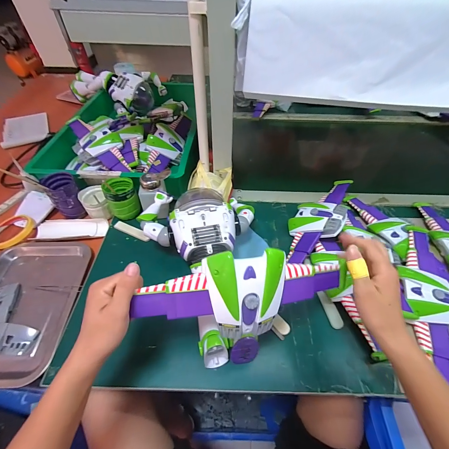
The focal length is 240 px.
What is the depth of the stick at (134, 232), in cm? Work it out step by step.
Edge pixels: (115, 223), (149, 239)
Real span ~ 8.3 cm
Span in the image = sqrt((149 - 115)**2 + (239 - 223)**2) = 38 px
Distance from the camera = focal length * real span / span in the image = 240 * 8.3 / 38 = 52.4 cm
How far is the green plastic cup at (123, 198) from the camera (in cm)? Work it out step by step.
Edge pixels: (114, 177), (130, 219)
Real span ~ 10.0 cm
Span in the image = sqrt((130 - 114)**2 + (219 - 177)**2) = 45 px
Distance from the camera = focal length * real span / span in the image = 240 * 10.0 / 45 = 53.3 cm
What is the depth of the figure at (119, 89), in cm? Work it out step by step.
Edge pixels: (70, 90), (167, 93)
Real span ~ 34.0 cm
Span in the image = sqrt((167 - 70)**2 + (93 - 90)**2) = 97 px
Distance from the camera = focal length * real span / span in the image = 240 * 34.0 / 97 = 84.1 cm
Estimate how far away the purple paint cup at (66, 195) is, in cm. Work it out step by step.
Edge pixels: (52, 173), (81, 218)
Real span ~ 11.7 cm
Span in the image = sqrt((81 - 52)**2 + (218 - 173)**2) = 54 px
Distance from the camera = focal length * real span / span in the image = 240 * 11.7 / 54 = 52.0 cm
